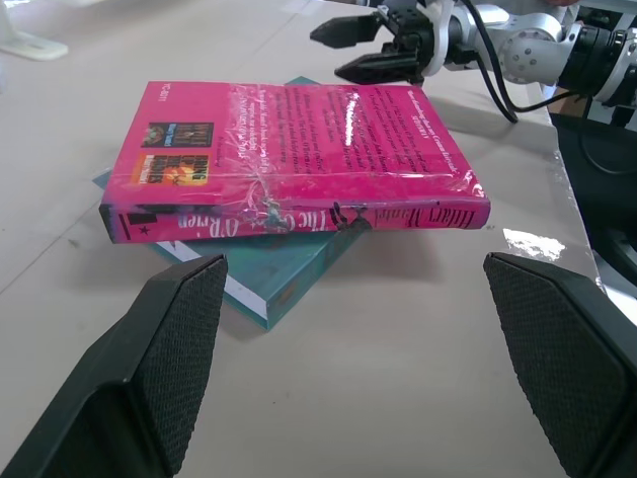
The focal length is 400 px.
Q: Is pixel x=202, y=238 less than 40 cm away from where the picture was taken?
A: Yes.
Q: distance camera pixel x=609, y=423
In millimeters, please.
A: Roughly 60 mm from the viewpoint.
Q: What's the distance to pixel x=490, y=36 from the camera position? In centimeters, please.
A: Depth: 37.1 cm.
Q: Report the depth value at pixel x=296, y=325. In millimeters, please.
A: It's roughly 242 mm from the lens.
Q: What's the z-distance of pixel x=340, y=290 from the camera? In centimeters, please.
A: 26.6 cm or so.
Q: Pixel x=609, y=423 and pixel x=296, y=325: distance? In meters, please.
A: About 0.193 m.
